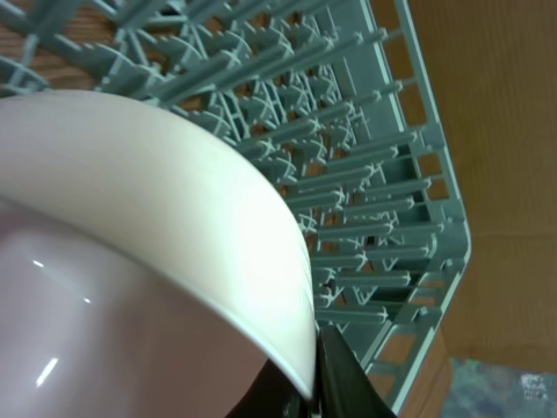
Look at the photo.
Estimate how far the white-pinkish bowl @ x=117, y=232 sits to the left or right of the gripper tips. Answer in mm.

Something like 30 millimetres left.

